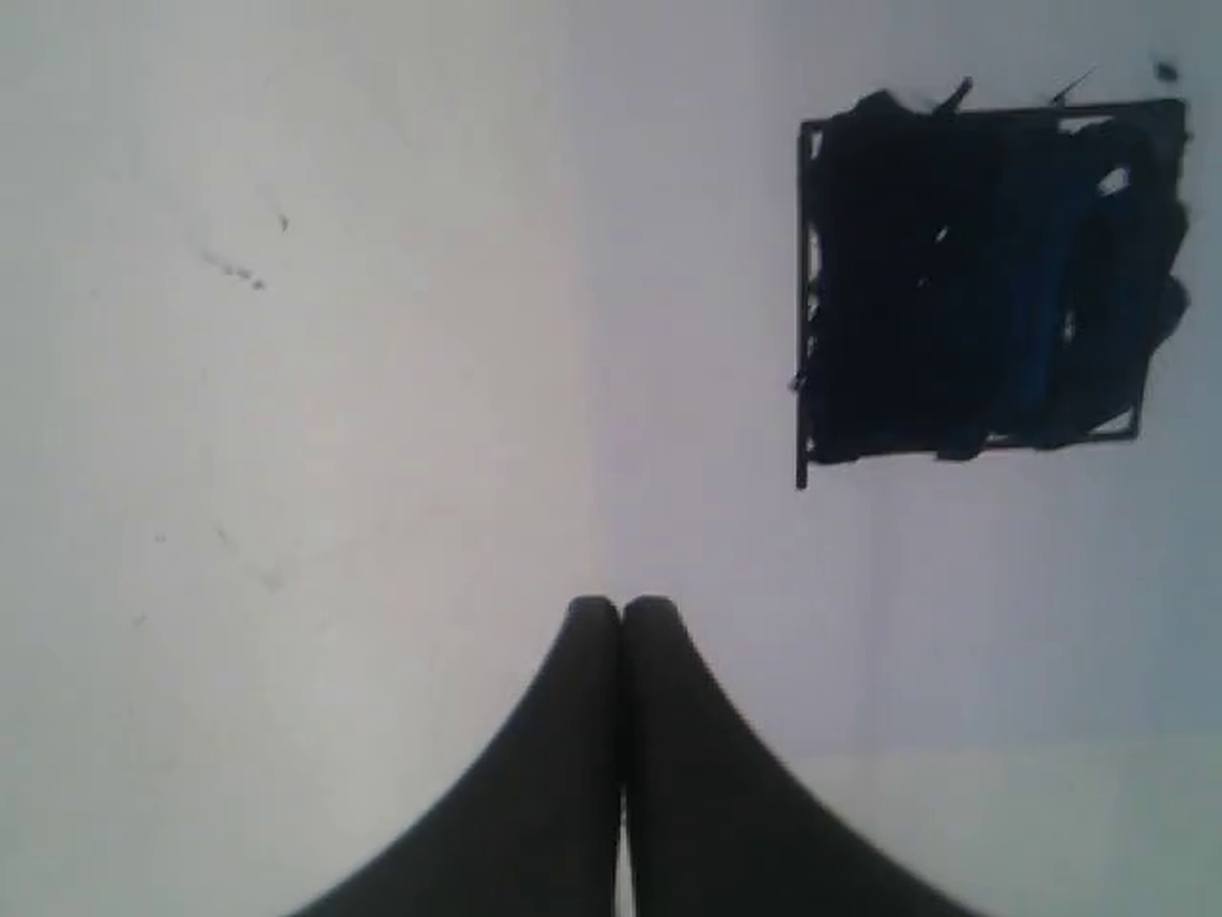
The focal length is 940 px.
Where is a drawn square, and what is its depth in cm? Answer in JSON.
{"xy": [986, 287], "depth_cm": 21.4}
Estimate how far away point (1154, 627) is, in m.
0.25
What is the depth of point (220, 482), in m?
0.23
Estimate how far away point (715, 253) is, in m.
0.21
